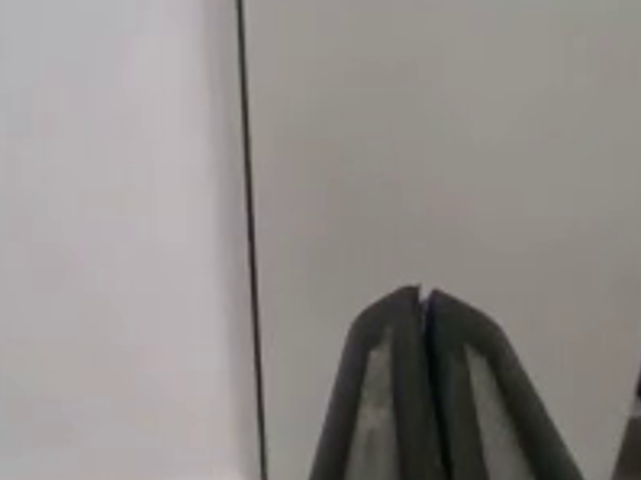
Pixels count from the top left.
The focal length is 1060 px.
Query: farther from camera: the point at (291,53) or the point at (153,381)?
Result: The point at (153,381), I'd say.
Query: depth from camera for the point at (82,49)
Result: About 0.810 meters.
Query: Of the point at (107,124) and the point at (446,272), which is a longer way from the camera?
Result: The point at (107,124), I'd say.
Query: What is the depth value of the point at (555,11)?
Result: It's roughly 0.519 meters from the lens.
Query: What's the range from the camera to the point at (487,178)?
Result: Looks like 0.568 meters.
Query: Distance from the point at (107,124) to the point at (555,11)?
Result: I'd say 0.429 meters.
